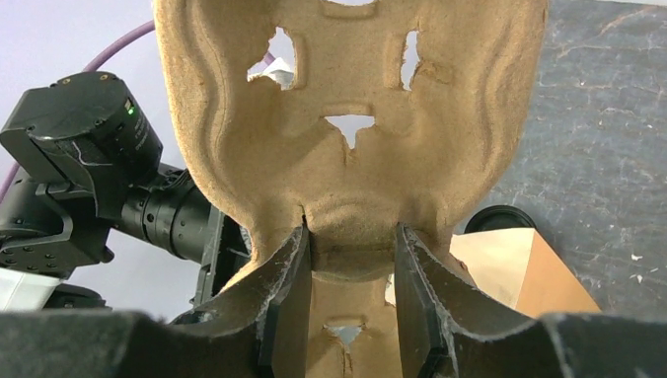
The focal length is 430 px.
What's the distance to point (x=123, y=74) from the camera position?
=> 66.4 cm
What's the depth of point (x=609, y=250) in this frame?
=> 49.4 cm
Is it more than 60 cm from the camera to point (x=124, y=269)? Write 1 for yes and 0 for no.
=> 1
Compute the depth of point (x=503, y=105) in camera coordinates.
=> 12.5 cm
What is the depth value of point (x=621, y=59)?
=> 59.2 cm
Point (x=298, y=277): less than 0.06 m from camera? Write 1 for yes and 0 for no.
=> 0
